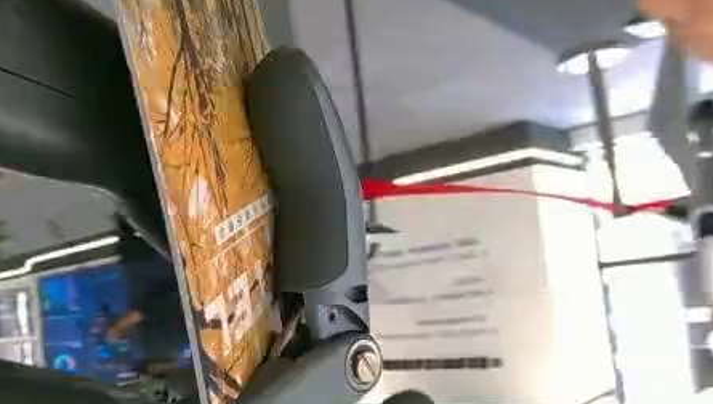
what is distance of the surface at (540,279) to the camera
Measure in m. 5.925 meters
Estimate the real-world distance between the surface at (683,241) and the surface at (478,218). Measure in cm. 183.0 centimeters
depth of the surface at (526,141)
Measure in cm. 599.7 centimeters
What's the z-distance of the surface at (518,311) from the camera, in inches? 236.7 inches
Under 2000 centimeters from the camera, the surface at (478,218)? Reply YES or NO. YES
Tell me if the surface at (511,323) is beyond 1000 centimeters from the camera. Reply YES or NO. NO
